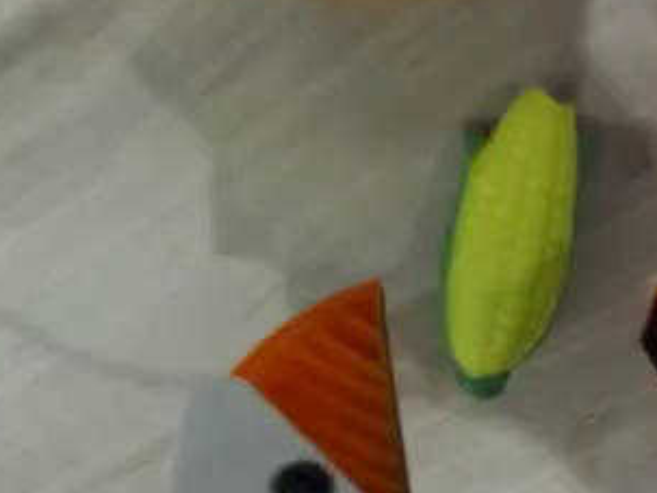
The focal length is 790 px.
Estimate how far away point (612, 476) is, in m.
0.278
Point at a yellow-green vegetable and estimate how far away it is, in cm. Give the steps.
Pixel: (514, 218)
Edge pixels: (475, 394), (548, 94)
Span in the image = √((548 − 475)² + (394 − 94)²) = 309 px
True span ≈ 8.9 cm
Depth = focal length × true span / span in the image = 790 × 8.9 / 309 = 22.8 cm
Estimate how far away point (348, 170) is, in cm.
22.8
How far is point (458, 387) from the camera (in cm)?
25.8
